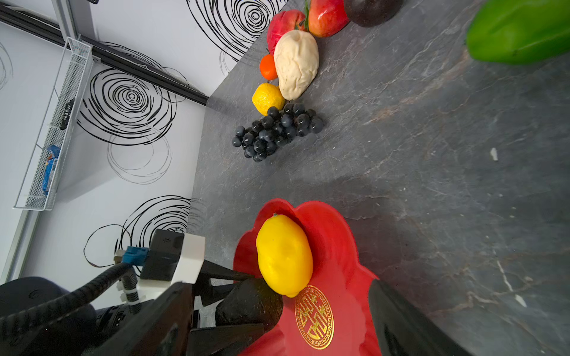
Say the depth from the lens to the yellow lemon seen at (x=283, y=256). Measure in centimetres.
Its depth is about 20.6 centimetres.
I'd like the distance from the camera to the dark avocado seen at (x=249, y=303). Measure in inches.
Its depth is about 8.8 inches.
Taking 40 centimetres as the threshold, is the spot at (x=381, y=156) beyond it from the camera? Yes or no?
No.
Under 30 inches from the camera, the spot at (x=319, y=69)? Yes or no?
Yes.
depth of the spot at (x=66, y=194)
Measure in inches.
Somewhere near 23.3 inches.
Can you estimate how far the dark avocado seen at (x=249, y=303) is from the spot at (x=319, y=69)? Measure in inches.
Around 12.5 inches, point to point.
